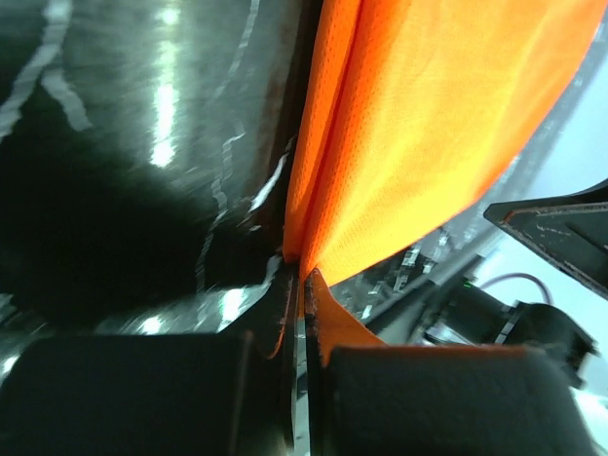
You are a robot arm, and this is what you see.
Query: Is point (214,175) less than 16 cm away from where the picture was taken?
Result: yes
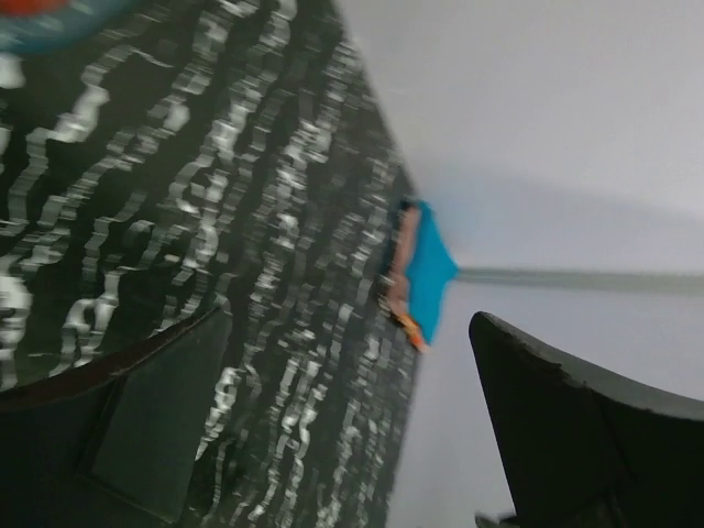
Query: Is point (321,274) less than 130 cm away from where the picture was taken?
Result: yes
